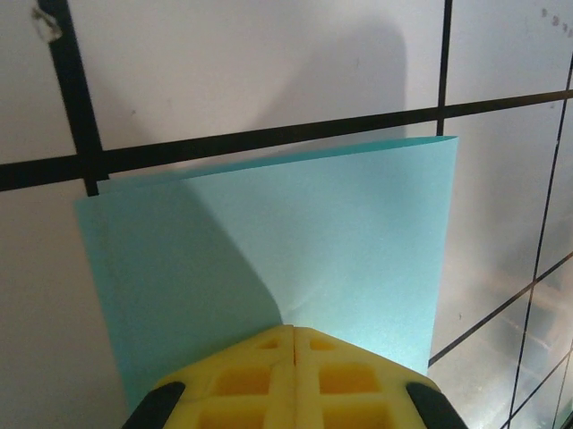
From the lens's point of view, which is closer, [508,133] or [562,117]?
[508,133]

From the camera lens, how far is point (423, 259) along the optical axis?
0.117m

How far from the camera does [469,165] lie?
0.128 meters

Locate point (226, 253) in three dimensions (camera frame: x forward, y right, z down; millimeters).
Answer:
(77, -13, 8)

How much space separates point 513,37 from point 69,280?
0.510 feet

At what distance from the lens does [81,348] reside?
6.5cm

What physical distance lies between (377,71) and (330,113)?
0.062 feet

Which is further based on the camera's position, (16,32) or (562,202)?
(562,202)

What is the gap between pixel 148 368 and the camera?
7.4 centimetres

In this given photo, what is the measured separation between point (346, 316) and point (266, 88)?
0.220 ft

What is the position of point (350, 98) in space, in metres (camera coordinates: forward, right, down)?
(0.089, 0.016, -0.030)

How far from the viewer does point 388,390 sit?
2.43 inches

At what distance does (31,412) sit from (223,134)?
62 millimetres

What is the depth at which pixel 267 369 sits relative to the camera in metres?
0.070

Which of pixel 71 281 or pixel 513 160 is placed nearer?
pixel 71 281

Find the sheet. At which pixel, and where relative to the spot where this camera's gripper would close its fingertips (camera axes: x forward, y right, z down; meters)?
(295, 241), offset (-0.008, 0.001, -0.028)

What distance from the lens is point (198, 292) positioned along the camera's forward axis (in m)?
0.075

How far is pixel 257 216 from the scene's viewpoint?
3.10 inches
